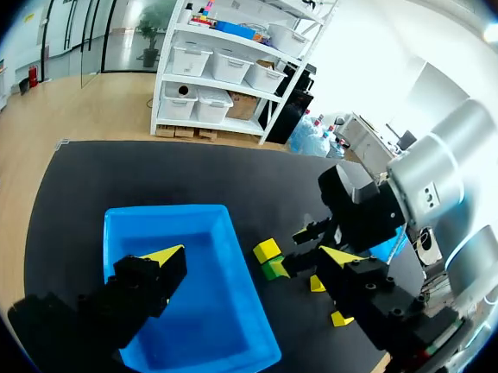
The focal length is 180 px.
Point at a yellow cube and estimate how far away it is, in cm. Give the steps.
Pixel: (266, 249)
Edge pixels: (256, 256), (276, 245)
Size in pixels = √((276 − 256)² + (256 − 245)²) = 23 px
True size ≈ 3.8 cm
Distance = focal length × true size ÷ size in pixels = 180 × 3.8 ÷ 23 = 29.7 cm
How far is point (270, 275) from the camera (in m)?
0.27
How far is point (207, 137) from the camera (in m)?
1.64
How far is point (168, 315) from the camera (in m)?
0.18
